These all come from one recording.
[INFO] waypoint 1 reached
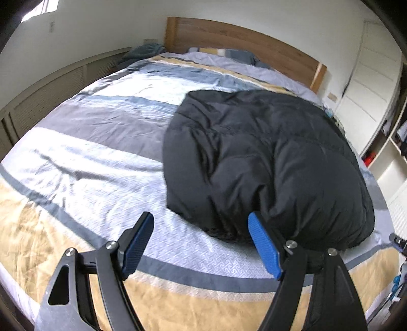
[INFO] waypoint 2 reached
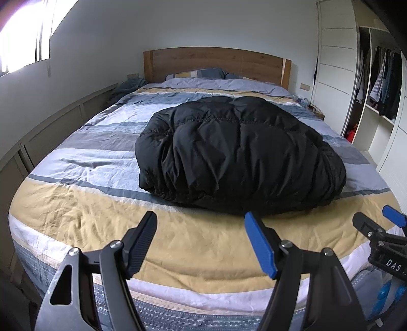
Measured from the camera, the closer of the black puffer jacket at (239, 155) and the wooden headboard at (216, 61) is the black puffer jacket.
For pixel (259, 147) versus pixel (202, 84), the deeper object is pixel (202, 84).
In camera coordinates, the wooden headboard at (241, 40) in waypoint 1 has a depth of 116 centimeters.
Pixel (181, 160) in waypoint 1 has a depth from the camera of 20 centimeters.
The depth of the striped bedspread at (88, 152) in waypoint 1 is 27 centimeters.
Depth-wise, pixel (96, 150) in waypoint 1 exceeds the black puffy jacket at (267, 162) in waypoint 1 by 9 centimeters.
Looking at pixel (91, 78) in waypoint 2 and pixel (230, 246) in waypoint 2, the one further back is pixel (91, 78) in waypoint 2.
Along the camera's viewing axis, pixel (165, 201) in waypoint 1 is 24 centimeters out.
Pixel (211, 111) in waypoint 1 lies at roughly 27 centimeters from the camera.
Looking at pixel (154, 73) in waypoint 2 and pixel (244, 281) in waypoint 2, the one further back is pixel (154, 73) in waypoint 2.
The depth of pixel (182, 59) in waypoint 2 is 152 centimeters.
